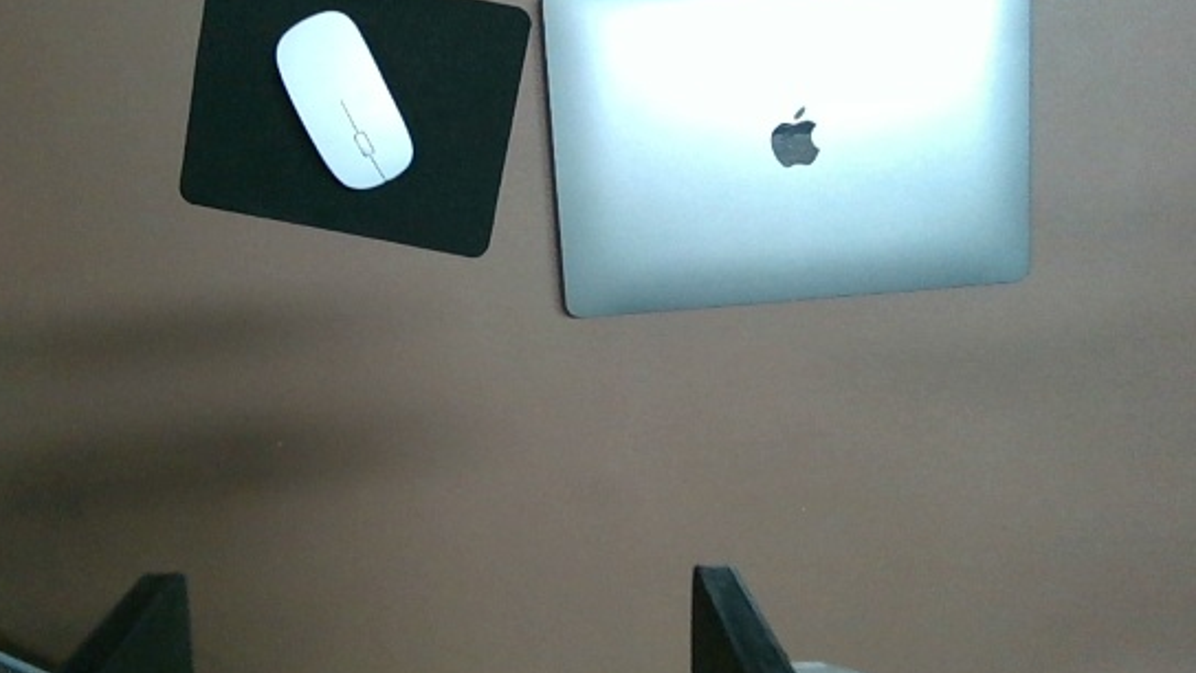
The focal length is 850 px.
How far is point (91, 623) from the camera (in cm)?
60.4
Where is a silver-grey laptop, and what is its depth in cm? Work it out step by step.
Location: (779, 135)
Opposite edges: (555, 152), (1028, 113)
Span in the image = √((1028 − 555)² + (152 − 113)²) = 475 px
Real span ≈ 30.1 cm
Distance = focal length × real span ÷ span in the image = 850 × 30.1 ÷ 475 = 53.9 cm
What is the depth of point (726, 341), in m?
0.566
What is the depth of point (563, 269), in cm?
55.5
